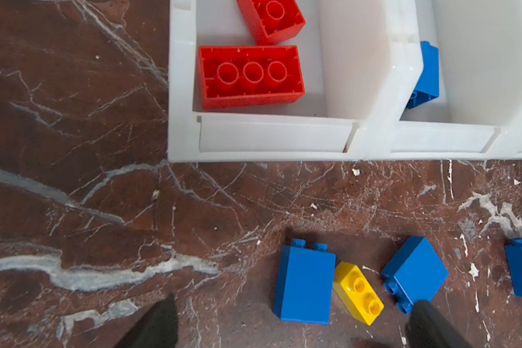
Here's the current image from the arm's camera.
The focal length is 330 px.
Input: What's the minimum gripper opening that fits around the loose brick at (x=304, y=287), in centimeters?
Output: 3.4
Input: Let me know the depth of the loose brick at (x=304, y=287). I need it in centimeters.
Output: 19.7
